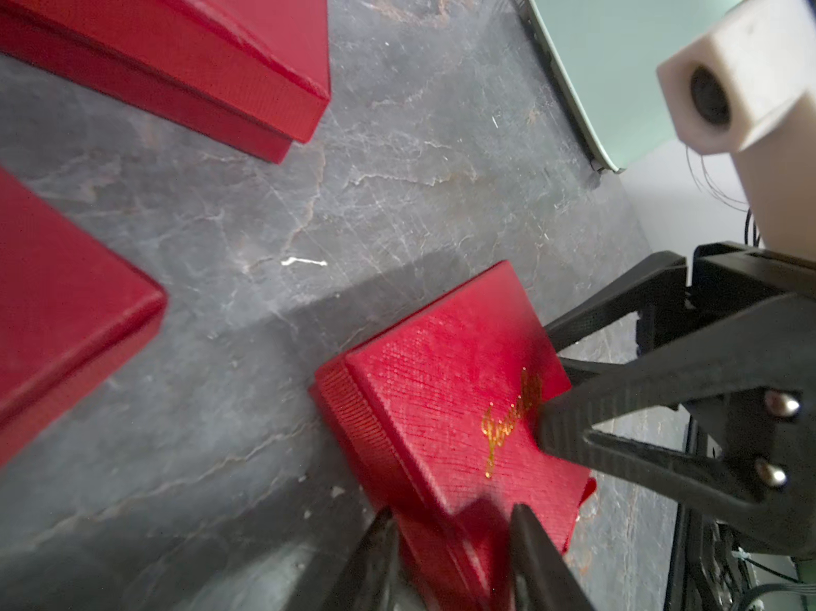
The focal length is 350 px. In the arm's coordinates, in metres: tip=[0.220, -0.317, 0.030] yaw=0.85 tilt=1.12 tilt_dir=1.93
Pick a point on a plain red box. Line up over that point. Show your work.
Plain red box: pixel (58, 309)
Where the gripper would land: (452, 511)
Error right in the image: about -0.085 m
Error up in the image: about 0.025 m
Image right, in the arm's axes = (cos(yaw), sin(yaw)) = (cos(0.85), sin(0.85)) = (0.660, 0.751)
Image up, in the arm's axes = (-sin(yaw), cos(yaw)) = (-0.751, 0.660)
Move = error right * image right + error up * image up = -0.085 * (0.660, 0.751) + 0.025 * (-0.751, 0.660) = (-0.075, -0.047) m
Target = tip + move = (0.220, -0.317) + (-0.075, -0.047) = (0.145, -0.364) m
Distance to move = sqrt((-0.075)^2 + (-0.047)^2) = 0.089 m
Lined up to begin with (within 0.02 m)? 0.089 >= 0.02, so no
